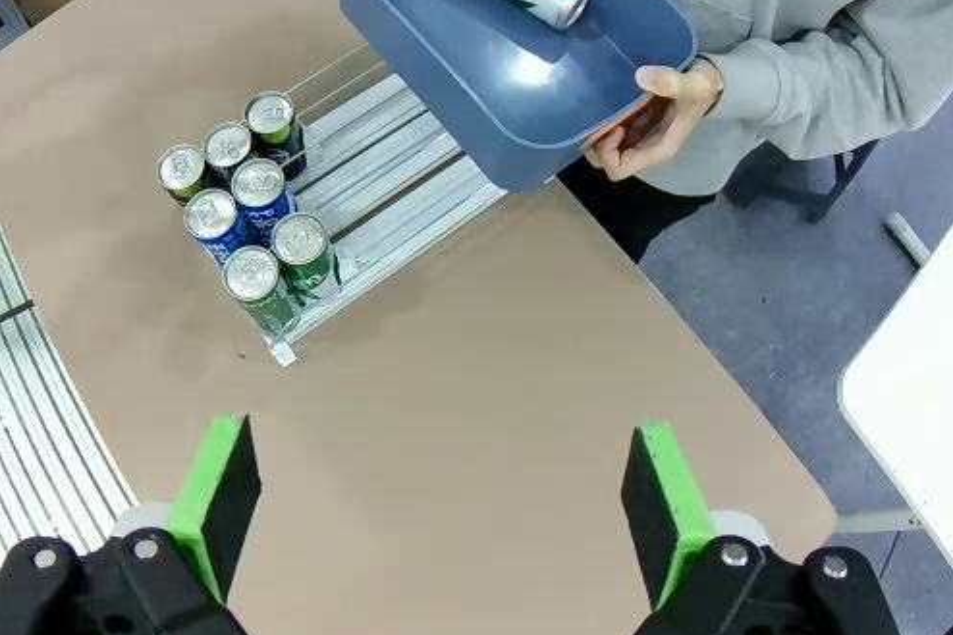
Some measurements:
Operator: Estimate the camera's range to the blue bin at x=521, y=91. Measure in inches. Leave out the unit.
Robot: 23.0
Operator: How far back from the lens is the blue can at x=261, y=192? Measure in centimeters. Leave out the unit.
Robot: 64.1
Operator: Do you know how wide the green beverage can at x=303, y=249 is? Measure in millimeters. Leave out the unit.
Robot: 48
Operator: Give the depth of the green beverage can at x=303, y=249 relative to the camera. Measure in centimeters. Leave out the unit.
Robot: 62.1
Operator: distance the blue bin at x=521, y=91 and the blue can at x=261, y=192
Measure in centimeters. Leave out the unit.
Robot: 25.8
